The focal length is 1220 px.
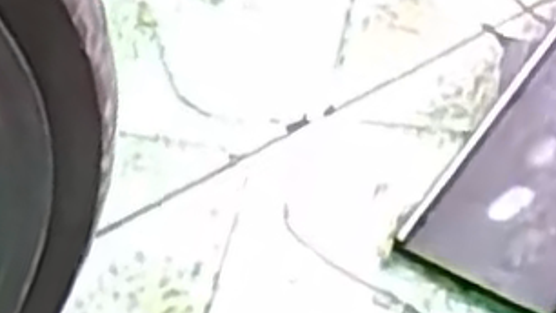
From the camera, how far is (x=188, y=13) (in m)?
1.079

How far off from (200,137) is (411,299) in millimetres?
229

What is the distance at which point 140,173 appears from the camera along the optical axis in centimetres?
95.7

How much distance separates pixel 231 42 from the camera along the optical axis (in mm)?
1053

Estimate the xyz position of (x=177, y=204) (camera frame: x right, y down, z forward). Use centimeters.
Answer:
(-7.6, 3.7, 93.4)

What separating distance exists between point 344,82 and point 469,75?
0.104 metres

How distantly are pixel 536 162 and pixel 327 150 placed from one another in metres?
0.163

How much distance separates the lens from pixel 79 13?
577 mm

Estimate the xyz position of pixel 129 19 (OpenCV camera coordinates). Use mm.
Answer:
(-129, -119, 1077)

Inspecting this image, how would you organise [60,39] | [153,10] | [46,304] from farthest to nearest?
[153,10], [46,304], [60,39]

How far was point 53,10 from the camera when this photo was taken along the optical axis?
56.3 cm

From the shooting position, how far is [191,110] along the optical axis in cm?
101.1

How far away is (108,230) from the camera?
919mm

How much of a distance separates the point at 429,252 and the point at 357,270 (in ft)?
0.182

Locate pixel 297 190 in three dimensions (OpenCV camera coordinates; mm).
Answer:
(15, 26, 936)

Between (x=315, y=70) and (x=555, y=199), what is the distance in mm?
235

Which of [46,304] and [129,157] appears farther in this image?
[129,157]

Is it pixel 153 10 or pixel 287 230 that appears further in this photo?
pixel 153 10

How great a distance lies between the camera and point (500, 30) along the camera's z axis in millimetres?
1048

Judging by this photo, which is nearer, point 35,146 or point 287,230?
point 35,146

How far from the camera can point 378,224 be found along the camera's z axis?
91.0cm

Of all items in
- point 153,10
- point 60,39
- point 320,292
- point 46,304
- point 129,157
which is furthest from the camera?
point 153,10

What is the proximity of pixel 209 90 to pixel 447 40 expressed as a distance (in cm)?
20.6
